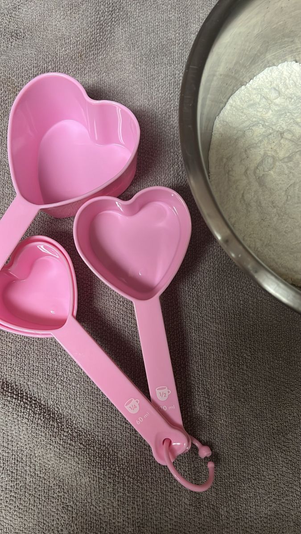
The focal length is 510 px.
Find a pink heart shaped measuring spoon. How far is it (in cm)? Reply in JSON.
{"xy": [140, 272], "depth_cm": 35.0}
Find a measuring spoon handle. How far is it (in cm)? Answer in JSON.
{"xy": [120, 390], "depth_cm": 32.7}
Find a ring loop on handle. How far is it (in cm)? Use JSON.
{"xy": [181, 478], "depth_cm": 31.2}
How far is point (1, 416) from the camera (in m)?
0.345
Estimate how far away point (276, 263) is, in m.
0.311
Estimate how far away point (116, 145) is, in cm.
36.7
